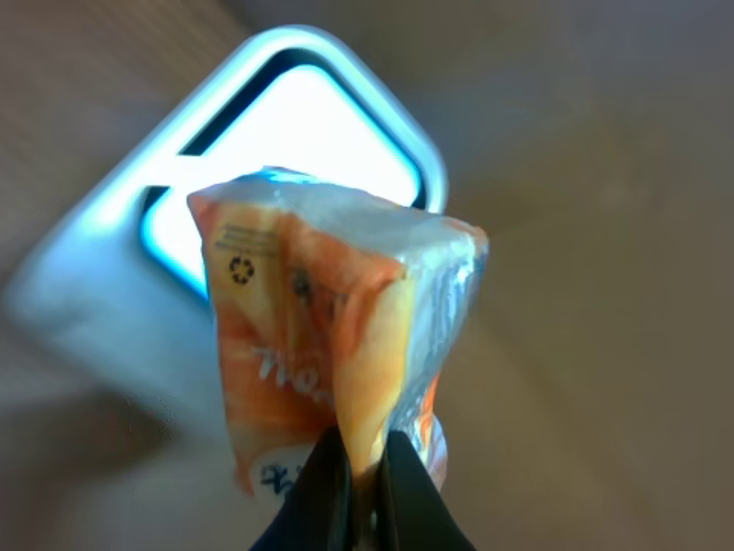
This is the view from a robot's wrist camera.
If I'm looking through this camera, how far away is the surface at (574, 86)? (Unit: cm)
20.2 cm

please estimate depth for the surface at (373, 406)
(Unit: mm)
75 mm

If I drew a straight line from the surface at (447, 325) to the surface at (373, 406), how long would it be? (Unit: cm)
2.1 cm

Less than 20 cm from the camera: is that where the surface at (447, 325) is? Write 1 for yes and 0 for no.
1

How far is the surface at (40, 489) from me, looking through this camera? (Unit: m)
0.167 m

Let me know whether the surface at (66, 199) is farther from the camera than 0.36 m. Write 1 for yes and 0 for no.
0

